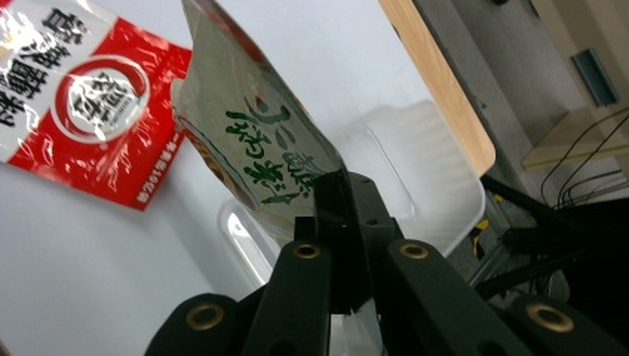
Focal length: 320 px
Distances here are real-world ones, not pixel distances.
[INFO] dist pixel <539, 36> to pixel <586, 20>: 0.75 metres.
[INFO] range to pixel <586, 20>: 1.06 metres.
[INFO] pixel <603, 193> distance from viewpoint: 1.33 metres.
[INFO] pixel <211, 128> depth estimate: 0.14 metres.
